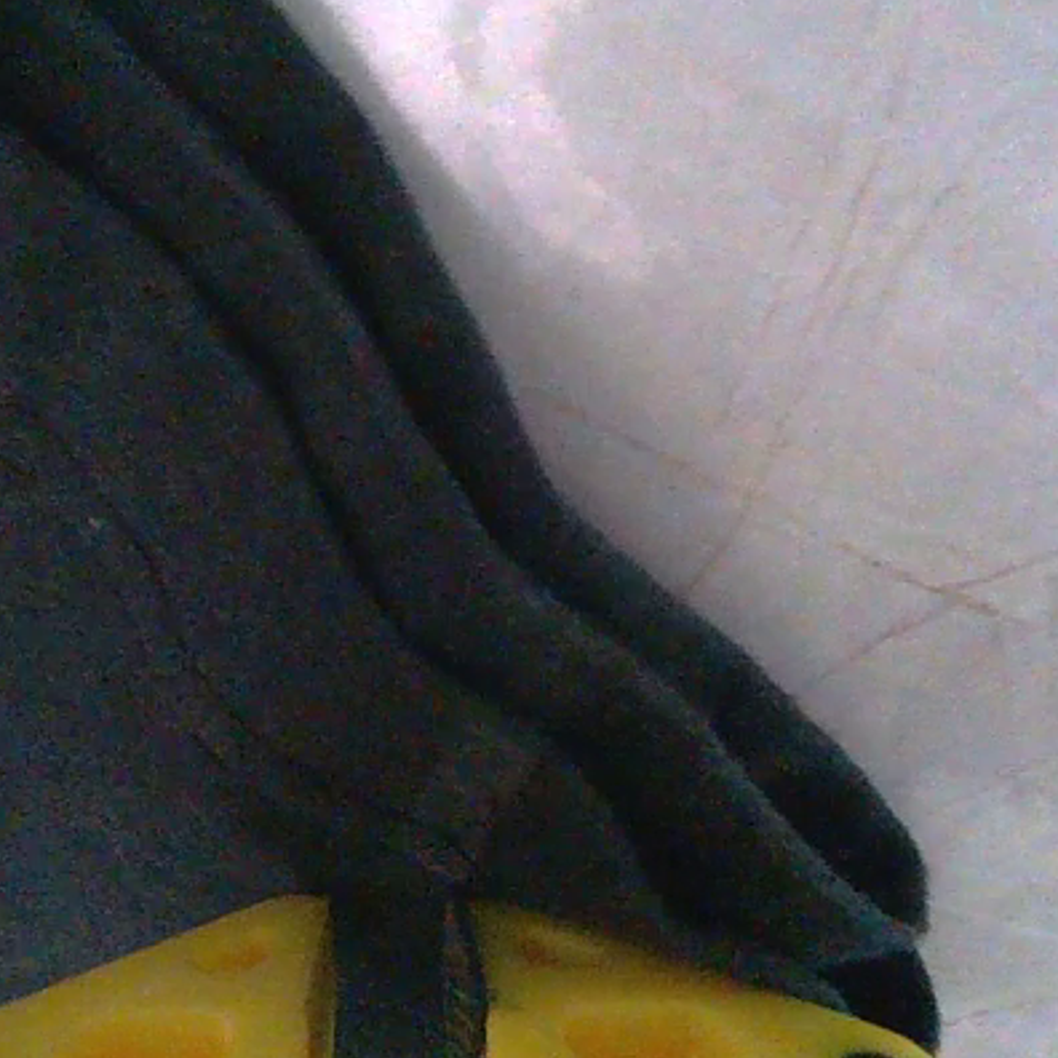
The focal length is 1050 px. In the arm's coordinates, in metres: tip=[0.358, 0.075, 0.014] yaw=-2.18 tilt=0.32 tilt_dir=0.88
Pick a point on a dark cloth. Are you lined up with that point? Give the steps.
Dark cloth: pixel (65, 565)
Where the gripper would land: (394, 949)
Gap right in the picture ≈ -0.025 m
Gap up in the picture ≈ 0.036 m
Picture right, in the arm's axes = (cos(yaw), sin(yaw)) = (cos(-2.18), sin(-2.18)) = (-0.572, -0.820)
Picture up, in the arm's axes = (-sin(yaw), cos(yaw)) = (0.820, -0.572)
Move = gap right * picture right + gap up * picture up = -0.025 * (-0.572, -0.820) + 0.036 * (0.820, -0.572) = (0.044, 0.000) m
Goal = tip + move = (0.358, 0.075) + (0.044, 0.000) = (0.402, 0.075) m
Distance to move = sqrt(0.044^2 + 0.000^2) = 0.044 m
Lined up (within 0.02 m)? 0.044 >= 0.02, so no
